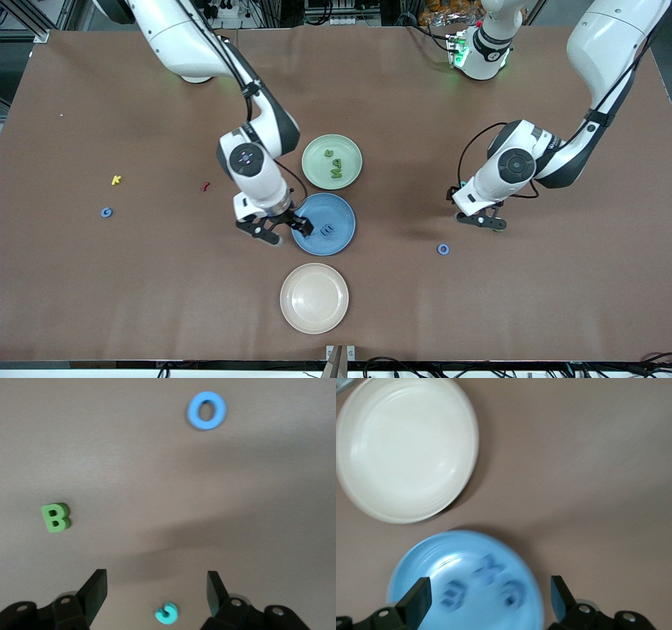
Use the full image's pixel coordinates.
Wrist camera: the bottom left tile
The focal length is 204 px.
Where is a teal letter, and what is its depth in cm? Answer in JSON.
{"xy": [167, 613], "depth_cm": 24.8}
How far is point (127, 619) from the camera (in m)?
0.26
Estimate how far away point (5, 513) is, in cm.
23.1
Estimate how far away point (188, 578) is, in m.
0.24
